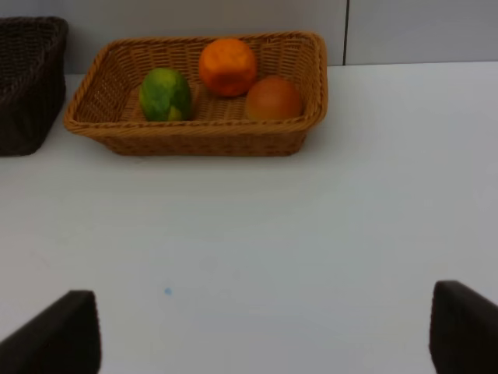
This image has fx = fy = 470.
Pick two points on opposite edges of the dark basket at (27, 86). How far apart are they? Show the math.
Physical size ≈ 16.9 cm
Edge pixels: (34, 17), (34, 152)
Size in the image = 152 - 17 = 135 px
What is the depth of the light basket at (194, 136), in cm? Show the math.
Physical size ≈ 28.7 cm
Edge pixels: (75, 93), (327, 93)
Size in the image = 327 - 75 = 252 px
Depth = focal length × physical size / size in the image = 470 × 28.7 / 252 = 53.5 cm
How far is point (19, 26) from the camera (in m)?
0.595
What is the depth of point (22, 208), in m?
0.514
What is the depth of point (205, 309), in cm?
41.8
